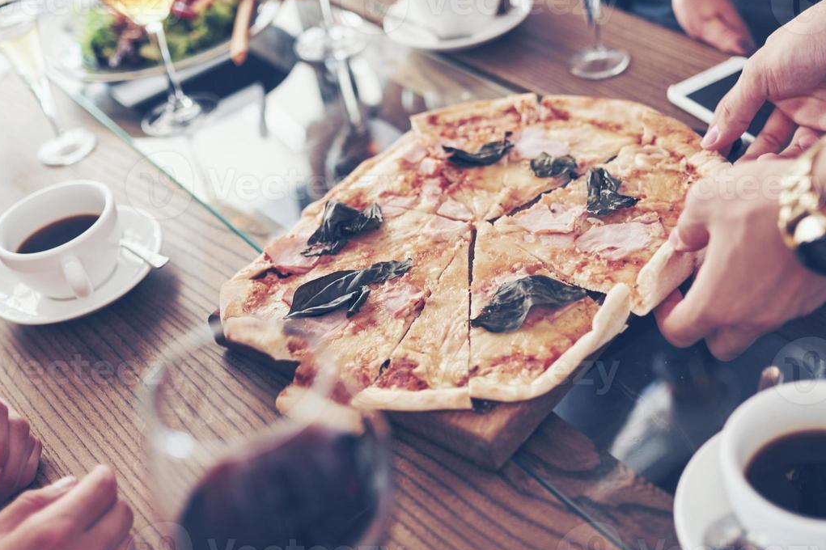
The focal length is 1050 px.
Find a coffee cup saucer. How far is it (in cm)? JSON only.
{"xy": [66, 310], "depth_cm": 71.5}
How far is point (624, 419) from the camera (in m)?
0.575
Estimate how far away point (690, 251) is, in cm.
63.4
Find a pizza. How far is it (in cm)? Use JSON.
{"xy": [476, 254], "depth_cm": 69.7}
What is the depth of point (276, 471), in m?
0.452
